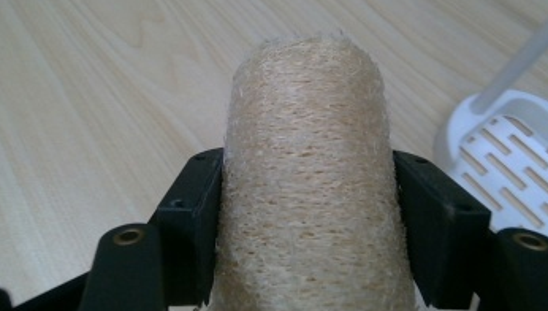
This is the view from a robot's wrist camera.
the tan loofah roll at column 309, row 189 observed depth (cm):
6.6
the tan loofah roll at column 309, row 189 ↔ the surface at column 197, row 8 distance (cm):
18.9
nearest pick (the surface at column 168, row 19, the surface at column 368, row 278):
surface at column 368, row 278
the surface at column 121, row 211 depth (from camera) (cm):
16.1
